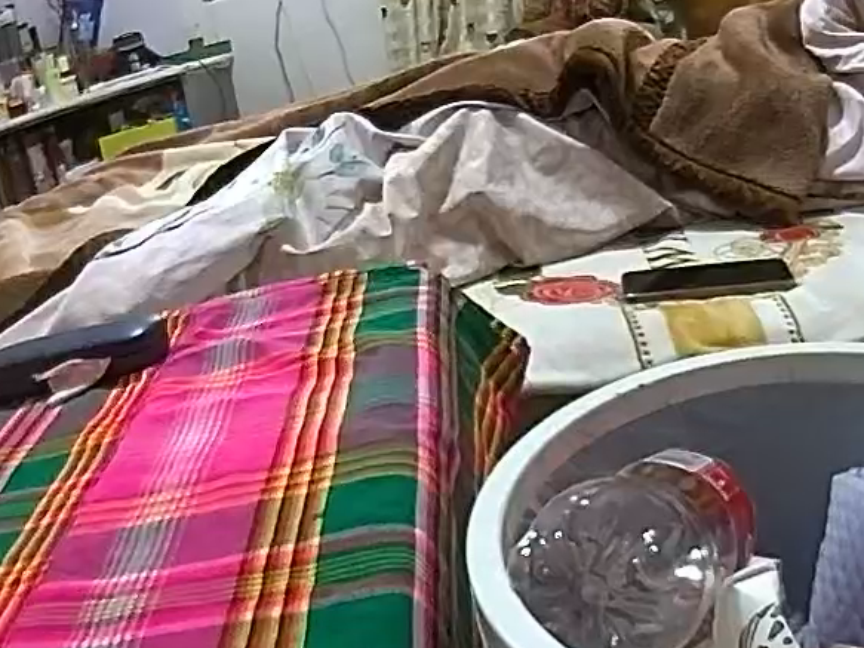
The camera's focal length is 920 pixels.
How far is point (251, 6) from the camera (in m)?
2.497
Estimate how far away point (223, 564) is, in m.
0.323
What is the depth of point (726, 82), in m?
0.990
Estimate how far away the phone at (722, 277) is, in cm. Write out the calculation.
Actual size ~ 16.0 cm
Edges: (620, 285), (793, 273)
Size in the image = sqrt((793 - 620)**2 + (285 - 273)**2) = 173 px
Depth = focal length * actual size / size in the image = 920 * 16.0 / 173 = 85.1 cm
